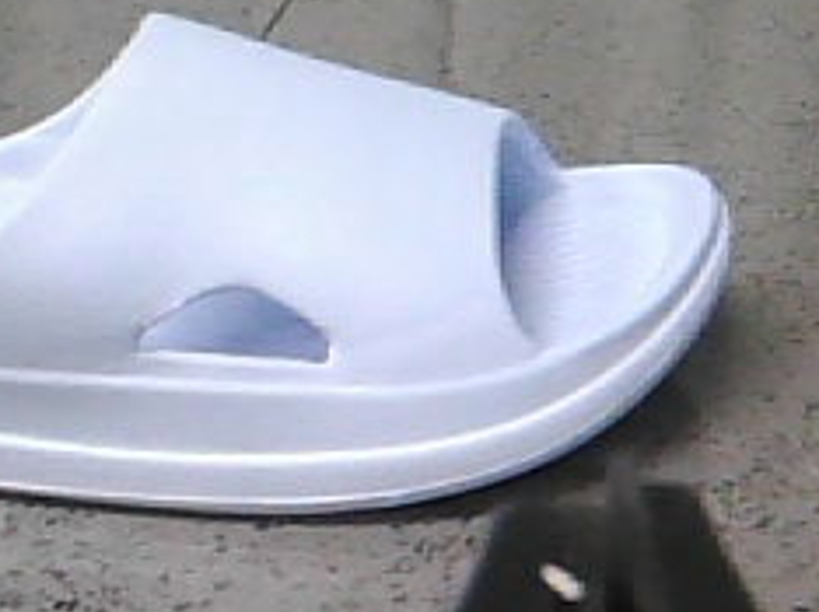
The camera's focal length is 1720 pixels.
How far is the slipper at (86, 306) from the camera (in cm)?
30.9
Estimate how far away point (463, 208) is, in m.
0.306
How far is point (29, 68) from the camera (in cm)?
48.1
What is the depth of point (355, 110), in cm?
32.4
